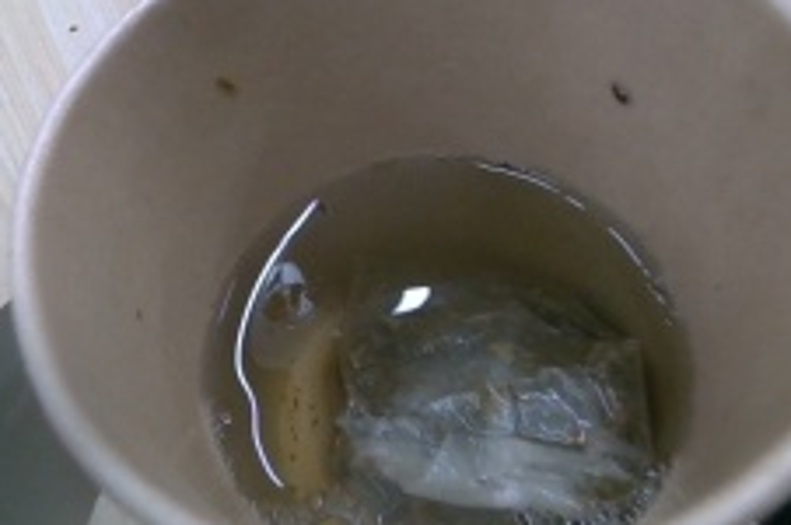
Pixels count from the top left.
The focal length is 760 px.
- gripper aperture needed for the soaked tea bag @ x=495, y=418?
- 3.4 centimeters
